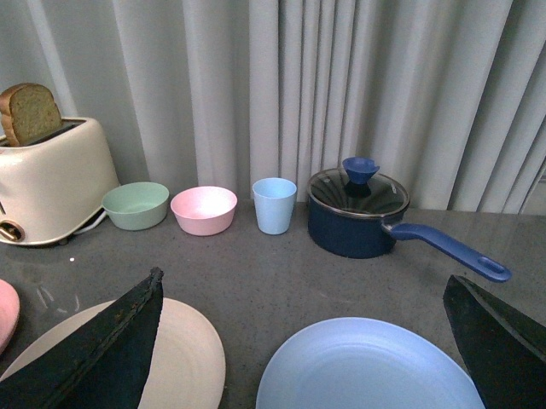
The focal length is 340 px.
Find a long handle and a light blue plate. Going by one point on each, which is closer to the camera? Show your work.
Long handle: at (452, 252), depth: about 43.8 cm
Light blue plate: at (368, 367), depth: about 37.5 cm
Compare the depths: 37.5 < 43.8
Closer to the camera: light blue plate
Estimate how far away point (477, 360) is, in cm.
8.6
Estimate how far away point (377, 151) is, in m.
0.655
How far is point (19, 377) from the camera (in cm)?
6.1
